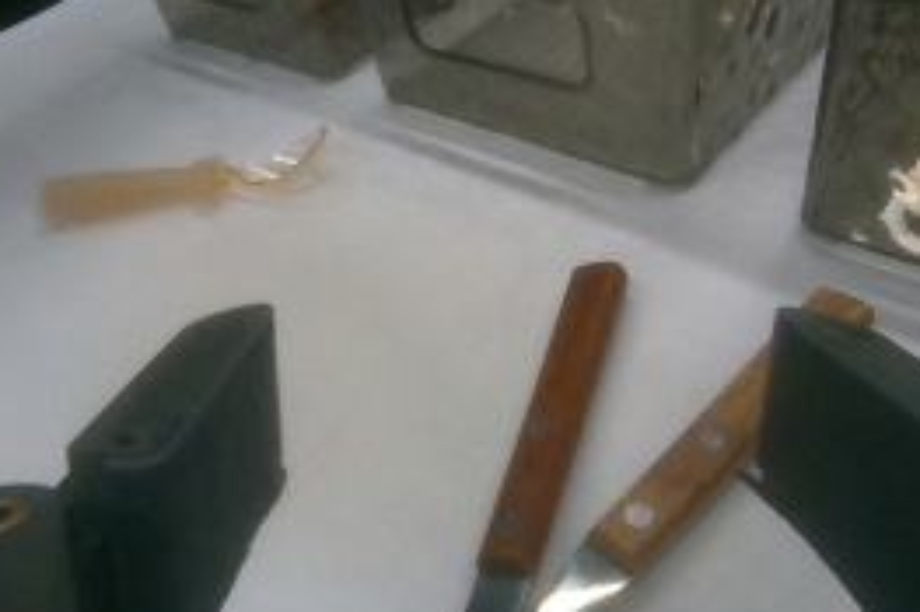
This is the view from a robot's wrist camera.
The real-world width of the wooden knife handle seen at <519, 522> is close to 0.014 m.
